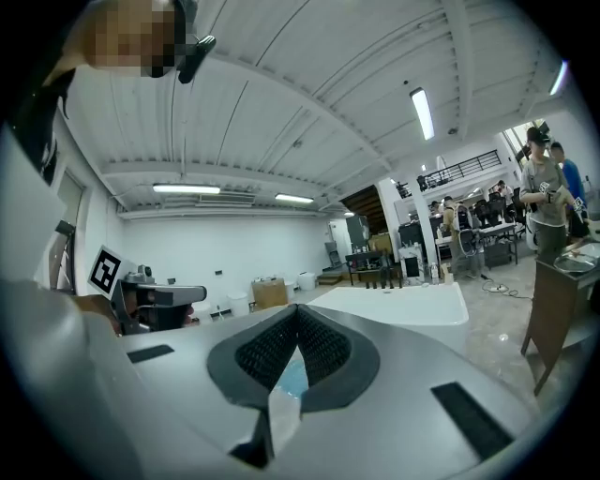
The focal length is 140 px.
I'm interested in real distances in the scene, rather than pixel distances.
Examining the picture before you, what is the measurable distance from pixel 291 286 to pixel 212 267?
2.072 metres

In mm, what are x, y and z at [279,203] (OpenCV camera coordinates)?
(-637, -1047, 4437)

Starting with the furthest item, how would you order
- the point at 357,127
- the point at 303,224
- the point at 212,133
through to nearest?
the point at 303,224 → the point at 357,127 → the point at 212,133

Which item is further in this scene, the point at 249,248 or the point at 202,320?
the point at 249,248

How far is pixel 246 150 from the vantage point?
1.947 m

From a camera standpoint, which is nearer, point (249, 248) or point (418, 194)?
point (418, 194)

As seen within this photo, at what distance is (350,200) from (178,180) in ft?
15.846

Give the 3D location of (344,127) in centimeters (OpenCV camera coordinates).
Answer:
(62.0, -151.3, 161.1)

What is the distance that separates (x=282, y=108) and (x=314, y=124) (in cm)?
53.4

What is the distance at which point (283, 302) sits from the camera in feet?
10.581

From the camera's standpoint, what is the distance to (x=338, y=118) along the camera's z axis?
59.50 inches

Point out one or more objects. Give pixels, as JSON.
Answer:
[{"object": "teal mat", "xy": [291, 375]}]

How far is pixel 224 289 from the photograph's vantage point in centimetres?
315.6

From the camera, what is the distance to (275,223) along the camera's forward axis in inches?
176.45

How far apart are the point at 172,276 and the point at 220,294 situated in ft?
4.060

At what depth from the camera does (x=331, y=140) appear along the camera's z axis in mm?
2068

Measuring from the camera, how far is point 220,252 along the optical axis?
330.9 cm

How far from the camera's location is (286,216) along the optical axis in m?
4.819
